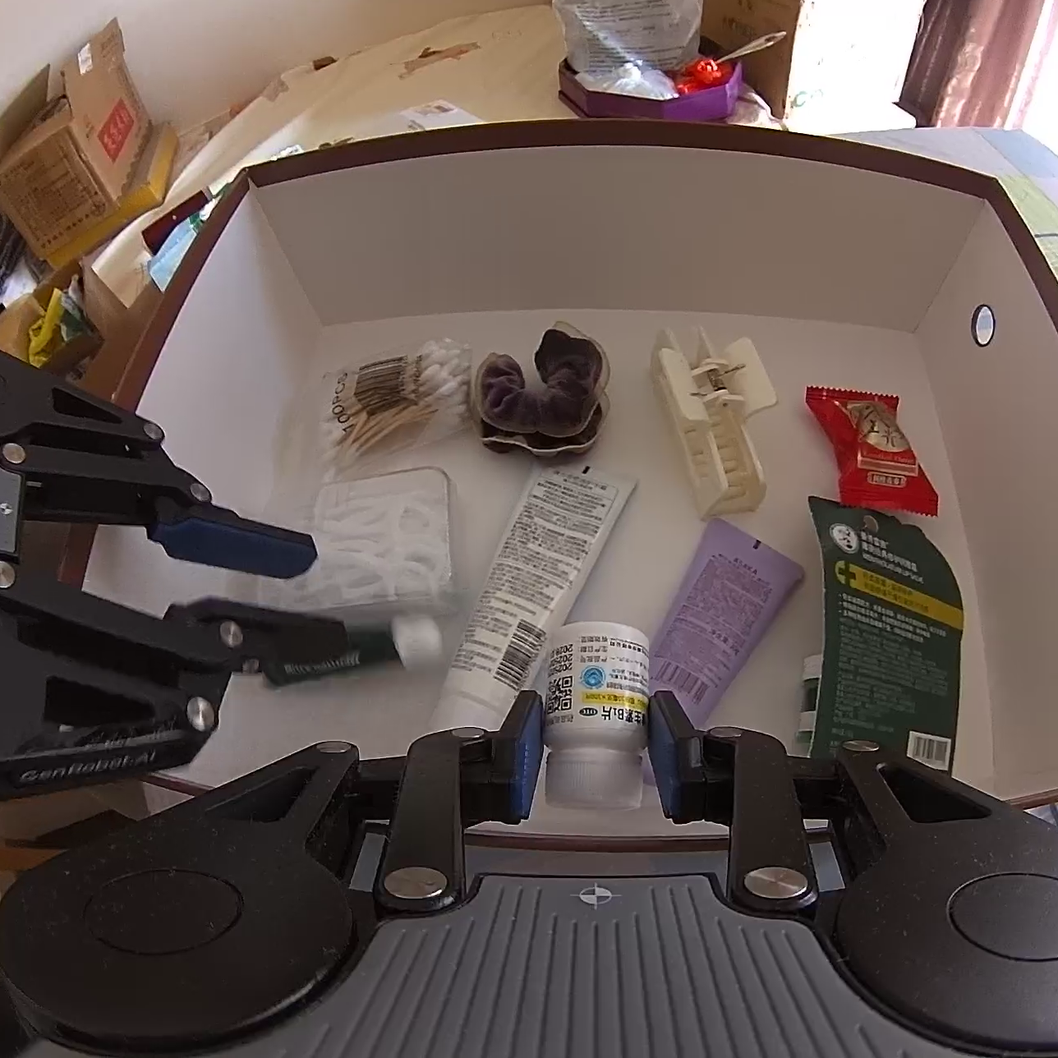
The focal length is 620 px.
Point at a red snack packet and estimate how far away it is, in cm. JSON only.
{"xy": [881, 474], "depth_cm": 24.2}
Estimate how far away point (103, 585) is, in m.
0.15
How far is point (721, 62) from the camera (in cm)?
78.1
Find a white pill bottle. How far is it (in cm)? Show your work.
Position in the image: (598, 659)
Edges: (593, 807), (597, 622)
Size in the image = √((597 - 593)² + (807 - 622)²) = 185 px
Actual size ≈ 4.3 cm
Depth = focal length × actual size / size in the image = 620 × 4.3 / 185 = 14.4 cm
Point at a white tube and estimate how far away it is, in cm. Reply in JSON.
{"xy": [562, 522], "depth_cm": 25.6}
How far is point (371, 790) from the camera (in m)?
0.09
